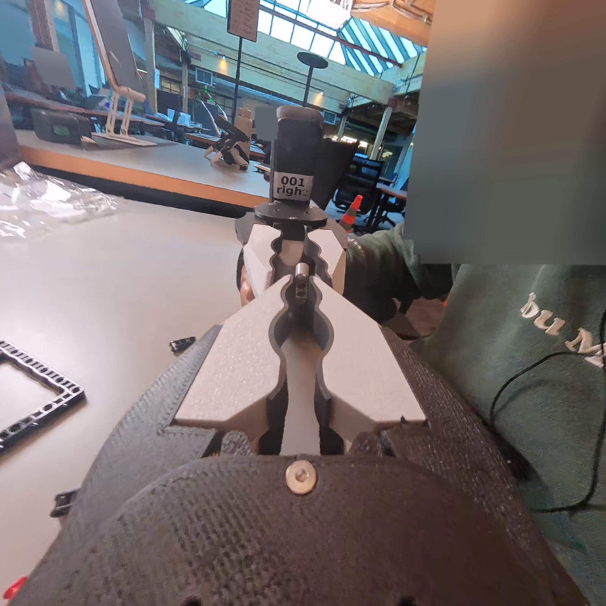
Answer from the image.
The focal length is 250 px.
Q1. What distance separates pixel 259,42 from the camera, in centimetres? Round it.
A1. 498 centimeters.

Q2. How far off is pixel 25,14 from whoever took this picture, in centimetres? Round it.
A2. 322 centimeters.

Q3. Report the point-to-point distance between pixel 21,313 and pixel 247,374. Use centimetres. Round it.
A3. 29 centimeters.

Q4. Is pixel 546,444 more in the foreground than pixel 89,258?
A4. Yes.

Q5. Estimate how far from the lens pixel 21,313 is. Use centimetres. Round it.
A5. 23 centimeters.

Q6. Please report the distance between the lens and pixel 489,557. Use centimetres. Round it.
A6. 4 centimeters.

